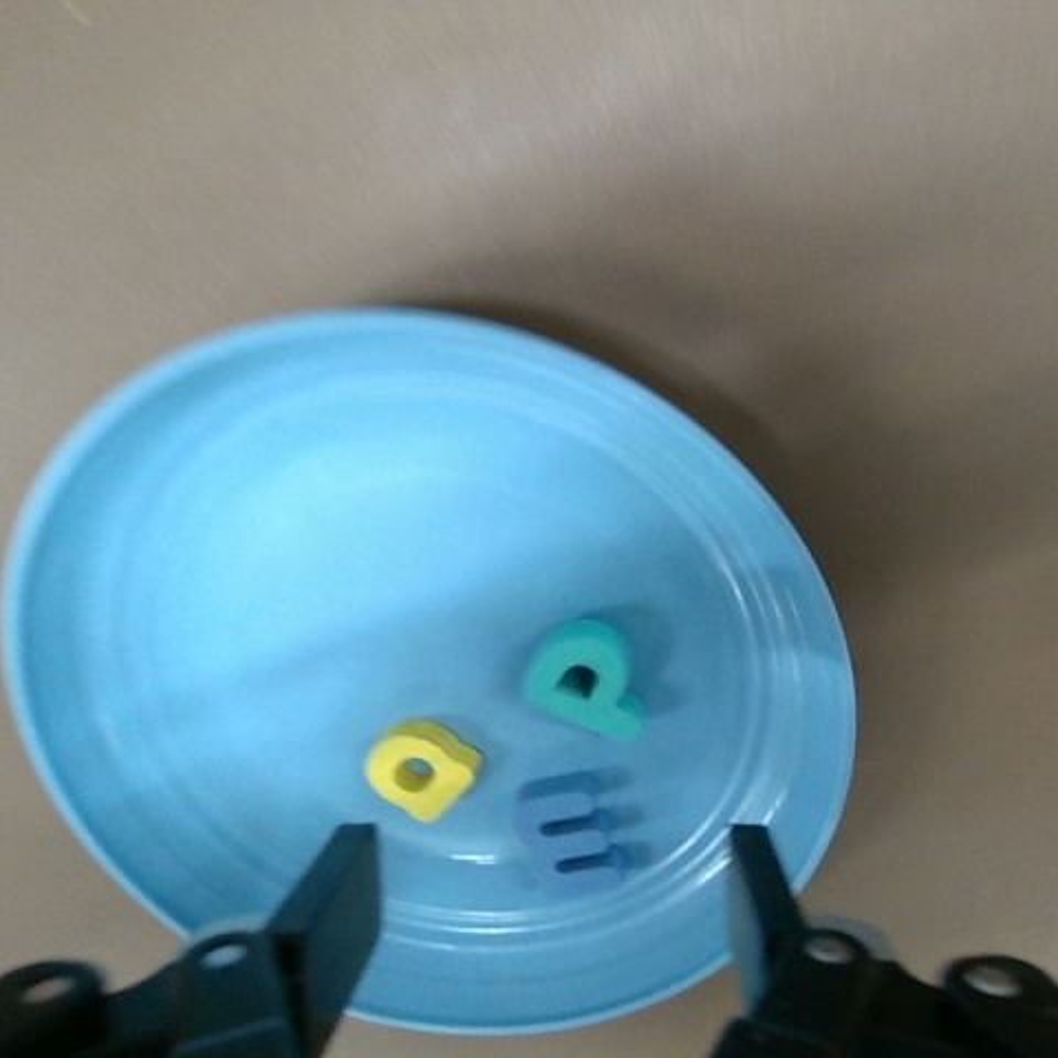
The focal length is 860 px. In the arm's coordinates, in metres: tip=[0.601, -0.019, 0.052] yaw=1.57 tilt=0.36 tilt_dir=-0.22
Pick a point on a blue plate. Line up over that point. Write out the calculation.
Blue plate: at (318, 534)
Spot straight below the gripper: (577, 720)
Error right in the image ≈ -0.061 m
Error up in the image ≈ 0.043 m
Image right, in the arm's axes = (cos(yaw), sin(yaw)) = (cos(1.57), sin(1.57)) = (0.001, 1.000)
Image up, in the arm's axes = (-sin(yaw), cos(yaw)) = (-1.000, 0.001)
Move = error right · image right + error up · image up = -0.061 · (0.001, 1.000) + 0.043 · (-1.000, 0.001) = (-0.043, -0.061) m
New position = tip + move = (0.601, -0.019) + (-0.043, -0.061) = (0.558, -0.080) m
Distance to move = √((-0.043)² + (-0.061)²) = 0.075 m
Lined up to begin with (within 0.02 m)? 0.075 ≥ 0.02, so no
